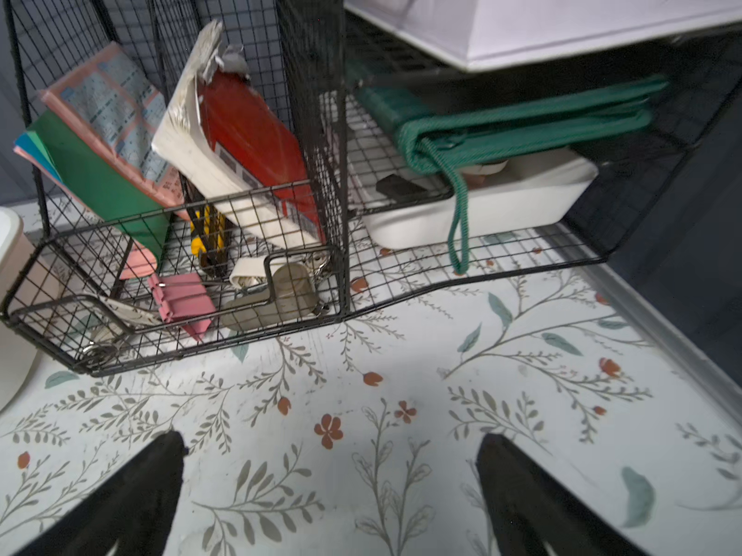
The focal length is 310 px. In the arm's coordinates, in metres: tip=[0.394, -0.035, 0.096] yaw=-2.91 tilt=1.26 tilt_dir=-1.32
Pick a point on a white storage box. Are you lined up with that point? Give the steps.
White storage box: at (482, 35)
Where the gripper would land if it went straight down: (349, 515)
Offset right in the image ≈ 0.063 m
Offset up in the image ≈ 0.117 m
Image right, in the arm's axes = (cos(yaw), sin(yaw)) = (cos(-2.91), sin(-2.91)) = (-0.973, -0.230)
Image up, in the arm's axes = (-sin(yaw), cos(yaw)) = (0.230, -0.973)
Move = offset right × image right + offset up × image up = 0.063 × (-0.973, -0.230) + 0.117 × (0.230, -0.973) = (-0.034, -0.128) m
New position = tip + move = (0.394, -0.035) + (-0.034, -0.128) = (0.360, -0.163) m
Length of the move = √((-0.034)² + (-0.128)²) = 0.132 m
Lined up (within 0.02 m)? 0.132 ≥ 0.02, so no
